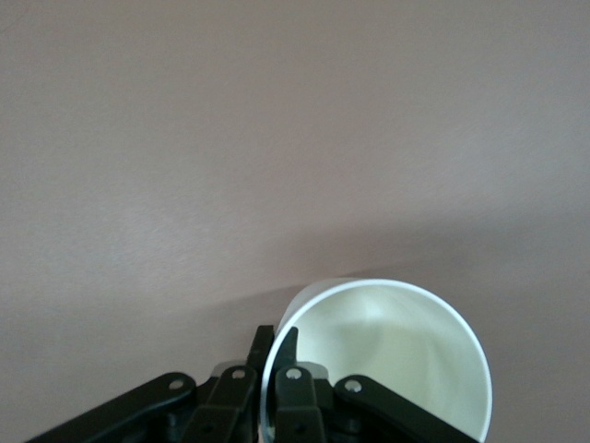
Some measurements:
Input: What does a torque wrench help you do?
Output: It helps you tighten a bolt or nut to a chosen amount of turning force.
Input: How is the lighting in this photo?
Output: The lighting is soft and rather dim, with faint shadows on the plain surface.
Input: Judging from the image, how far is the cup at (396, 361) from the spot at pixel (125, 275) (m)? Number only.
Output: 0.167
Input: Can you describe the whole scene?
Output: A black gripper with visible screws reaches in from the bottom of the photo, with one finger inside a white cup and the other outside it. The cup's open end faces the camera and looks empty. Behind it is a plain, pale greyish-beige surface with soft shadows.
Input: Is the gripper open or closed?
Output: The gripper is nearly closed, with its fingertips close together on either side of the cup's wall.
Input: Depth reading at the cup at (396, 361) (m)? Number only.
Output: 0.192
